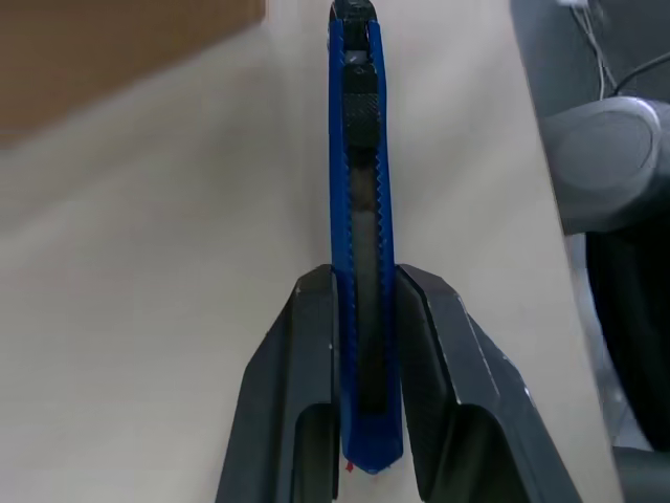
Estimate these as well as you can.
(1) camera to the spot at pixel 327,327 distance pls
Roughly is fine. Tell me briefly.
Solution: Somewhere near 7cm.
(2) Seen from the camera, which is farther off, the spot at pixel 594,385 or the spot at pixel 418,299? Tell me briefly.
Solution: Looks like the spot at pixel 594,385.
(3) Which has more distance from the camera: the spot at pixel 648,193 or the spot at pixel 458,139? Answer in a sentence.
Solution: The more distant is the spot at pixel 648,193.
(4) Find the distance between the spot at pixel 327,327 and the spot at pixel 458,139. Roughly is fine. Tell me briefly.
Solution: Looks like 10cm.
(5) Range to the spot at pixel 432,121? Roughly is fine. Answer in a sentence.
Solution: Its depth is about 15cm.
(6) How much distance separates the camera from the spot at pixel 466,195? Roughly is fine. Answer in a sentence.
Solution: The depth is 14cm.
